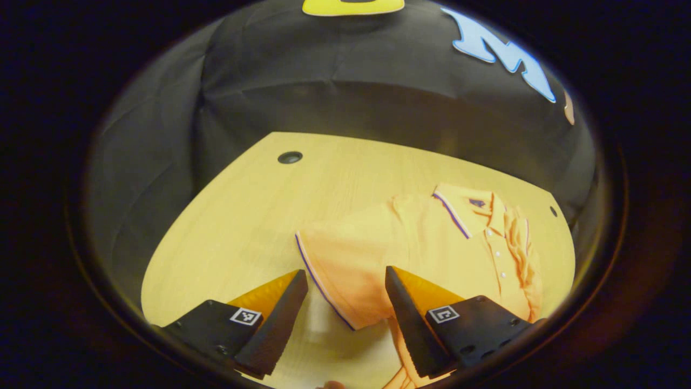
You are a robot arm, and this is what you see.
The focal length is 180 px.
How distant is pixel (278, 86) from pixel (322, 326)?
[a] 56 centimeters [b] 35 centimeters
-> [a] 56 centimeters
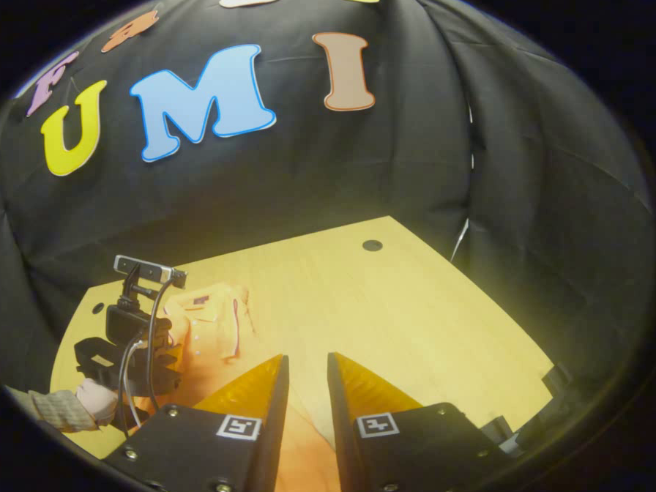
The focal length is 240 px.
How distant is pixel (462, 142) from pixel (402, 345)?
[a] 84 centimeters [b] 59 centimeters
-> [b] 59 centimeters
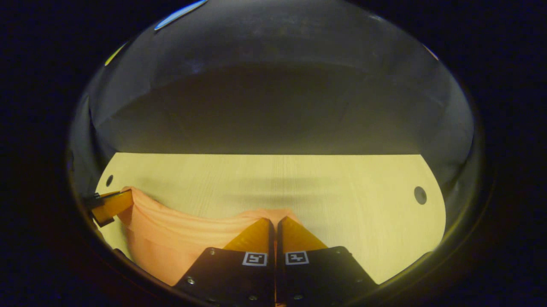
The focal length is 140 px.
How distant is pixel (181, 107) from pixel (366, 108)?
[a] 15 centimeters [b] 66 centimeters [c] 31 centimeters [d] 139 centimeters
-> [c] 31 centimeters
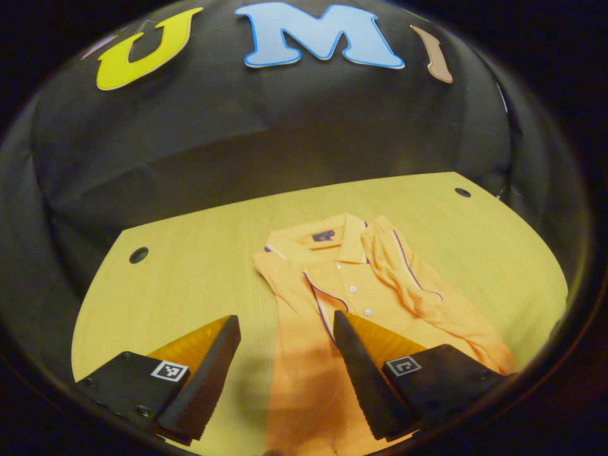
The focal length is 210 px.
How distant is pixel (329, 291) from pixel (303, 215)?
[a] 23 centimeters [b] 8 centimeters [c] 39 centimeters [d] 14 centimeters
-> [a] 23 centimeters
